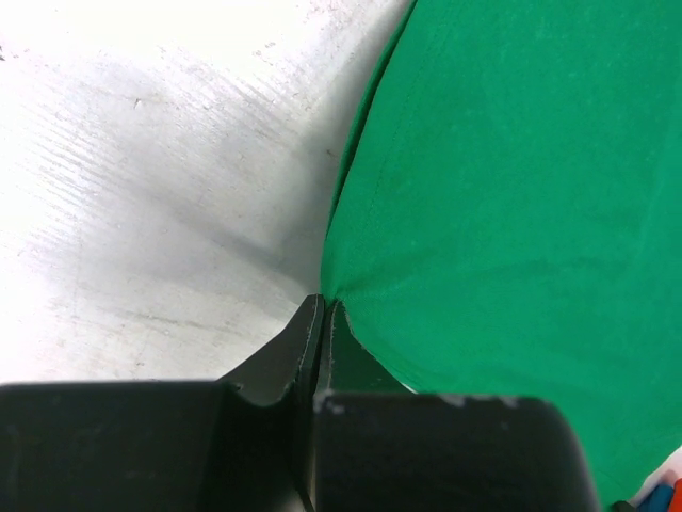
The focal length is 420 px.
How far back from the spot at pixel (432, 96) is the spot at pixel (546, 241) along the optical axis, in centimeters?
7.1
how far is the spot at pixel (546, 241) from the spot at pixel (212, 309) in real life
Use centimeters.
20.1
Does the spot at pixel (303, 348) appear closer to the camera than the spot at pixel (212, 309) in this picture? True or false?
True
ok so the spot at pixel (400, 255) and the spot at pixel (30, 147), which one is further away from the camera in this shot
spot at pixel (400, 255)
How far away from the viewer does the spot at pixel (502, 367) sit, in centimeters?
29.3
